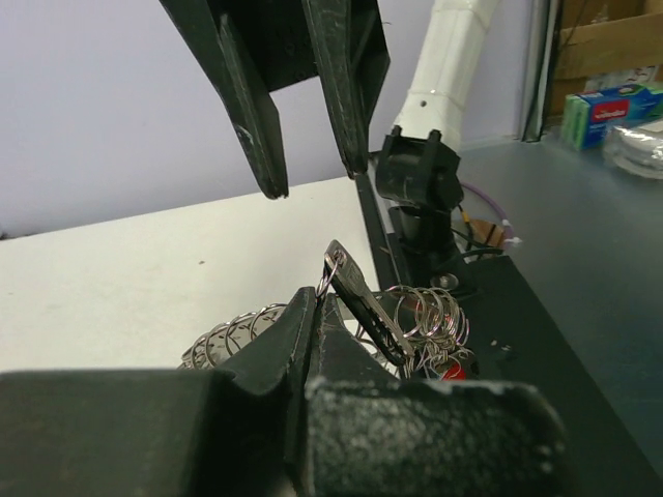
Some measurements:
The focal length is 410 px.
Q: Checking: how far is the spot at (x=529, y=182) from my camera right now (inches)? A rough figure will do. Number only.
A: 24
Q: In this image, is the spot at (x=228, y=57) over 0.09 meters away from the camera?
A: yes
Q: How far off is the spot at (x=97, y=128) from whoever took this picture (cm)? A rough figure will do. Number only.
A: 71
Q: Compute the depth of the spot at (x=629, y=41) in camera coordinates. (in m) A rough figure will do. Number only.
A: 0.69
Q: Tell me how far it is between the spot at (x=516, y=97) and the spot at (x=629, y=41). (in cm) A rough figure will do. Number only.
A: 22
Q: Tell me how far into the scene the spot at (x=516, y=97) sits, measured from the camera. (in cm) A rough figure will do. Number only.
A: 70
